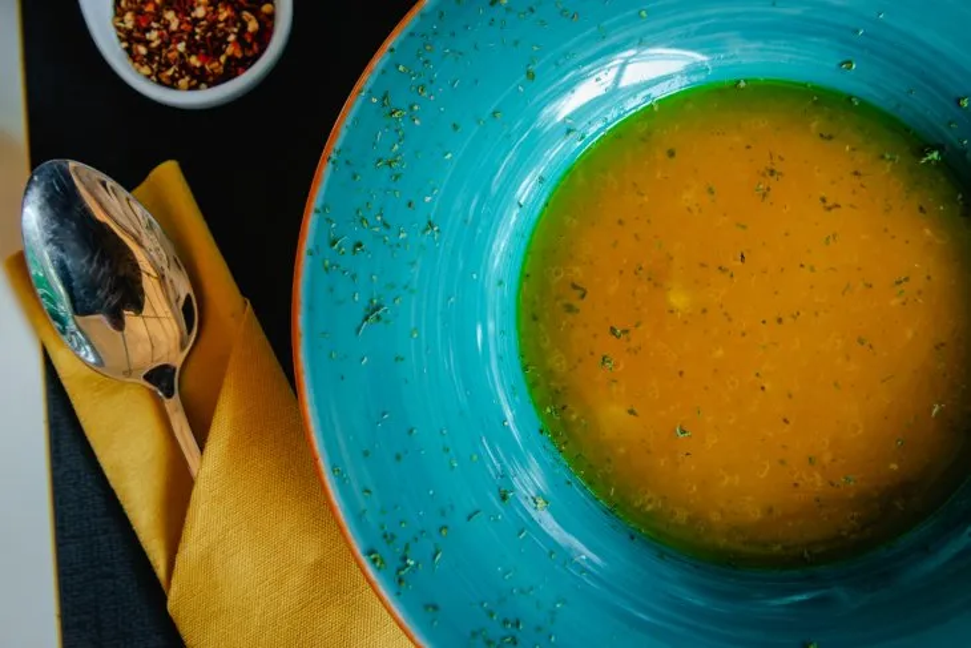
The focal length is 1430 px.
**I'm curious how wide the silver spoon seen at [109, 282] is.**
Best guess: 3.9 centimeters.

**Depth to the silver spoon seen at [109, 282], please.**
The silver spoon seen at [109, 282] sits about 40.0 centimeters away.

